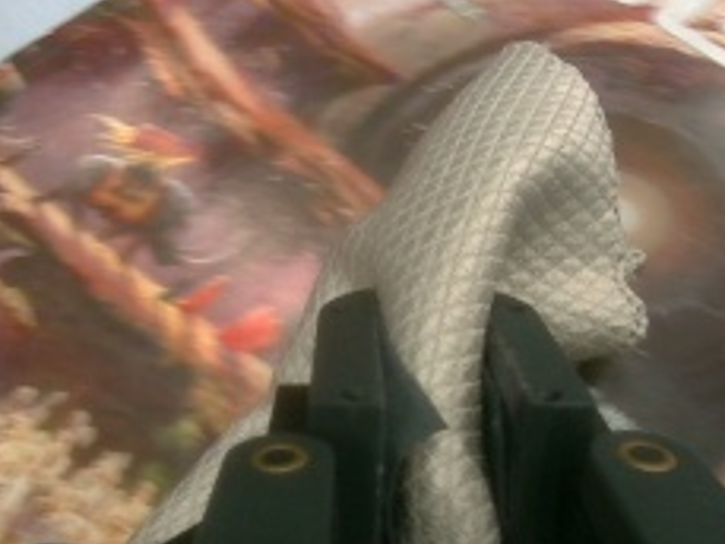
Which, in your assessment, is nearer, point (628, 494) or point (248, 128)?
point (628, 494)

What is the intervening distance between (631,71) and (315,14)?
7.1cm

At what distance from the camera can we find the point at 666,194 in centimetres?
13.5

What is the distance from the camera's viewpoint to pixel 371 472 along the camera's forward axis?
0.224ft

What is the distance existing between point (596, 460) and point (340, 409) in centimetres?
2.5

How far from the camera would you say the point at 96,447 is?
0.366 ft

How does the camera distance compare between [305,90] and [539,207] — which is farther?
[305,90]

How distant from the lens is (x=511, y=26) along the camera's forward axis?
15.7 centimetres

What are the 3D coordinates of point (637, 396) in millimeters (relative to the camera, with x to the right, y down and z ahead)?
(46, 21, 114)

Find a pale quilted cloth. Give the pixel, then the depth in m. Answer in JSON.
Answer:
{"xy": [508, 207], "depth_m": 0.089}

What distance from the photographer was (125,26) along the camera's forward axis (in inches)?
6.22

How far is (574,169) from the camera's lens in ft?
0.307

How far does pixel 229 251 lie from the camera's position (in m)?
0.130

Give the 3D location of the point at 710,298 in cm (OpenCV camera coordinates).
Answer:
(6.3, 0.5, 12.4)

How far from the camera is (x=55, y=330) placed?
0.122 m

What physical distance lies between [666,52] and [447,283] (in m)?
0.101

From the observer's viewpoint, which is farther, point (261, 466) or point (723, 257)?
point (723, 257)

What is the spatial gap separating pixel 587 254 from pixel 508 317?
0.068ft
